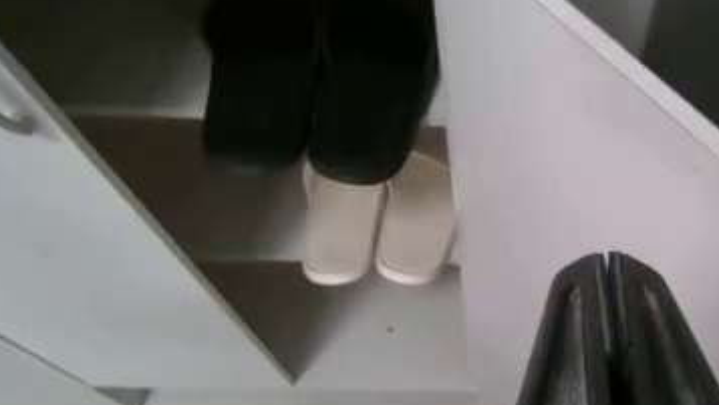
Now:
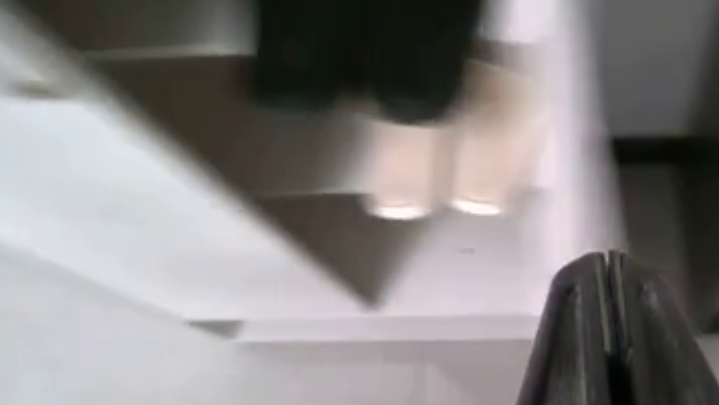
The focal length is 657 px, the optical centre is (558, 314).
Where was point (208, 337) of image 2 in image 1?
out of view
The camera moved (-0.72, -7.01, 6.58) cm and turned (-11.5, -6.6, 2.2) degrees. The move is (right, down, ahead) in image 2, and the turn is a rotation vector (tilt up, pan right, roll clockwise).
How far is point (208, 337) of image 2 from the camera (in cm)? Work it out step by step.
Match in image 1: out of view, so can't triangulate
Depth by eye ≈ 102.6 cm
